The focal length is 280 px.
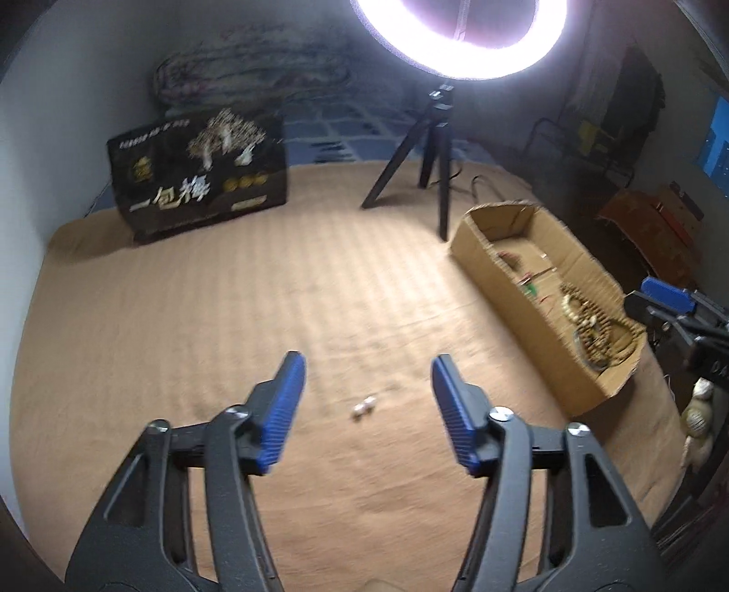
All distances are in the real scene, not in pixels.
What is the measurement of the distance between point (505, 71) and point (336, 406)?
407mm

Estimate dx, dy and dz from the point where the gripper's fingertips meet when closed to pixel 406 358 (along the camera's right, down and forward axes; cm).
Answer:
(3.7, 3.0, 11.8)

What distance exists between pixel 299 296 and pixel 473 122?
183.8 centimetres

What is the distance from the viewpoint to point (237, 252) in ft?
1.005

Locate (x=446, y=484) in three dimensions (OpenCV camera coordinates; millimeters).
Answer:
(65, 157, 176)

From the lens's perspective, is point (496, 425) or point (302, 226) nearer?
point (496, 425)

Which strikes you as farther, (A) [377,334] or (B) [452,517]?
(A) [377,334]

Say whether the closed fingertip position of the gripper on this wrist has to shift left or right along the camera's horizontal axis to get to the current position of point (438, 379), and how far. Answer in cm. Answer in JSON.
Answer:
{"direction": "right", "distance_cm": 2.8}

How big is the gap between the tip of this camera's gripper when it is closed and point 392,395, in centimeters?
11.2

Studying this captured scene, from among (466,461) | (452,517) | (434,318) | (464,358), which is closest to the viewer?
(466,461)

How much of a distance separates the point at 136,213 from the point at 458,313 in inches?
16.03

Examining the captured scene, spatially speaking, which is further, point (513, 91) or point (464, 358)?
point (513, 91)

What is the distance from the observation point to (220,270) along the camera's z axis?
0.935ft

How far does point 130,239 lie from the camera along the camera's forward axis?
0.293m

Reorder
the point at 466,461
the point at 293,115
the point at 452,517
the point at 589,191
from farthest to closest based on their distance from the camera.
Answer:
the point at 589,191 > the point at 293,115 > the point at 452,517 > the point at 466,461

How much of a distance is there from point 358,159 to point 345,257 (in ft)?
0.954

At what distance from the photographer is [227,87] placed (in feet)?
2.243

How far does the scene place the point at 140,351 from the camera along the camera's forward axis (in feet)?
0.678

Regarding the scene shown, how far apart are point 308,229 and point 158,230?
20.8cm

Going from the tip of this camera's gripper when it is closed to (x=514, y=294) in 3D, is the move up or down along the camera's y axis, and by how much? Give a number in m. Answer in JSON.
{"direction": "up", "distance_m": 0.028}

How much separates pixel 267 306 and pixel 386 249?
0.155 m

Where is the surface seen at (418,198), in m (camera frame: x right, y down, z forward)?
(0.085, -0.142, 0.427)

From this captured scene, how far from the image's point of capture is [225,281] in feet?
0.908

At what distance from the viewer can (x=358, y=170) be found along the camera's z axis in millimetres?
452

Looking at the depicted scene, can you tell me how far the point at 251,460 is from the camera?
0.190 feet

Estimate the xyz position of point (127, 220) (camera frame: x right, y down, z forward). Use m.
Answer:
(-0.304, -0.086, 0.256)

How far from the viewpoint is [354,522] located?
15.2cm
